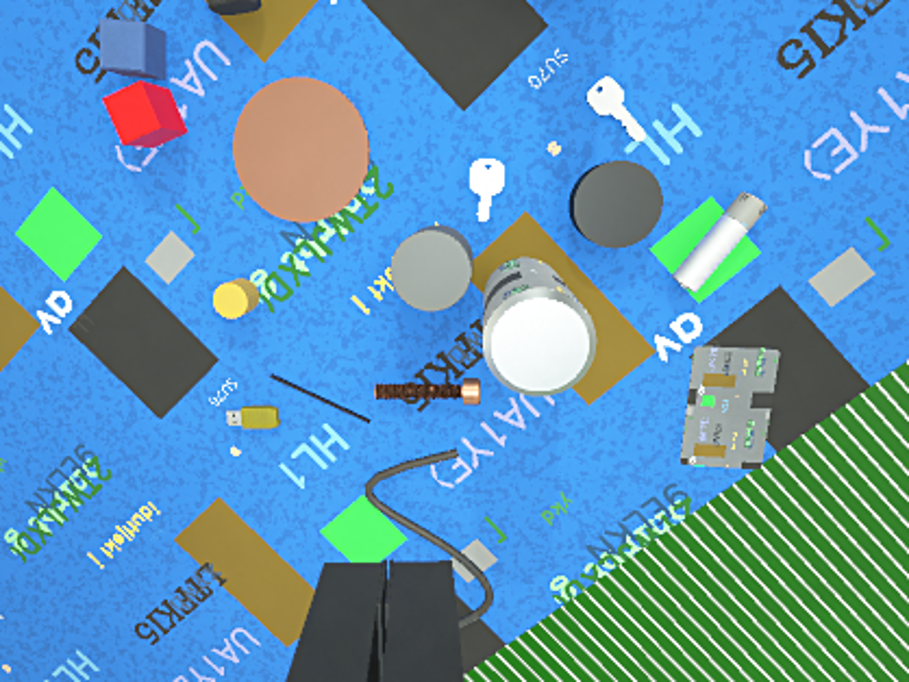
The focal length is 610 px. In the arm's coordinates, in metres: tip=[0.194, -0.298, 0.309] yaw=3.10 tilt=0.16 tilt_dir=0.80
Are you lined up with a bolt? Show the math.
Bolt: pixel (431, 392)
Spot straight below the gripper: (454, 323)
Error right in the picture ≈ -0.015 m
Error up in the picture ≈ -0.046 m
Picture right, in the arm's axes = (cos(yaw), sin(yaw)) = (cos(3.10), sin(3.10)) = (-0.999, 0.042)
Picture up, in the arm's axes = (-sin(yaw), cos(yaw)) = (-0.042, -0.999)
Move = error right × picture right + error up × picture up = -0.015 × (-0.999, 0.042) + (-0.046) × (-0.042, -0.999) = (0.017, 0.045) m
New position = tip + move = (0.194, -0.298) + (0.017, 0.045) = (0.211, -0.253) m
Distance to move = √(0.017² + 0.045²) = 0.048 m
Lined up (within 0.02 m)? 0.048 ≥ 0.02, so no
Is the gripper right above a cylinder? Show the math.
Cylinder: pixel (431, 268)
Spot straight below the gripper: (454, 323)
Error right in the picture ≈ -0.010 m
Error up in the picture ≈ 0.046 m
Picture right, in the arm's axes = (cos(yaw), sin(yaw)) = (cos(3.10), sin(3.10)) = (-0.999, 0.042)
Picture up, in the arm's axes = (-sin(yaw), cos(yaw)) = (-0.042, -0.999)
Move = error right × picture right + error up × picture up = -0.010 × (-0.999, 0.042) + 0.046 × (-0.042, -0.999) = (0.008, -0.046) m
New position = tip + move = (0.194, -0.298) + (0.008, -0.046) = (0.202, -0.344) m
Distance to move = √(0.008² + (-0.046)²) = 0.047 m
Lined up (within 0.02 m)? 0.047 ≥ 0.02, so no
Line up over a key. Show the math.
Key: pixel (486, 183)
Spot straight below the gripper: (454, 323)
Error right in the picture ≈ 0.023 m
Error up in the picture ≈ 0.094 m
Picture right, in the arm's axes = (cos(yaw), sin(yaw)) = (cos(3.10), sin(3.10)) = (-0.999, 0.042)
Picture up, in the arm's axes = (-sin(yaw), cos(yaw)) = (-0.042, -0.999)
Move = error right × picture right + error up × picture up = 0.023 × (-0.999, 0.042) + 0.094 × (-0.042, -0.999) = (-0.027, -0.093) m
New position = tip + move = (0.194, -0.298) + (-0.027, -0.093) = (0.167, -0.391) m
Distance to move = √((-0.027)² + (-0.093)²) = 0.097 m
Lined up before moving (within 0.02 m)? 0.097 ≥ 0.02, so no
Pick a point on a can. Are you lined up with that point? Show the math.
Can: pixel (536, 329)
Spot straight below the gripper: (454, 323)
Error right in the picture ≈ 0.046 m
Error up in the picture ≈ 0.027 m
Picture right, in the arm's axes = (cos(yaw), sin(yaw)) = (cos(3.10), sin(3.10)) = (-0.999, 0.042)
Picture up, in the arm's axes = (-sin(yaw), cos(yaw)) = (-0.042, -0.999)
Move = error right × picture right + error up × picture up = 0.046 × (-0.999, 0.042) + 0.027 × (-0.042, -0.999) = (-0.047, -0.025) m
New position = tip + move = (0.194, -0.298) + (-0.047, -0.025) = (0.147, -0.323) m
Distance to move = √((-0.047)² + (-0.025)²) = 0.053 m
Lined up (within 0.02 m)? 0.053 ≥ 0.02, so no
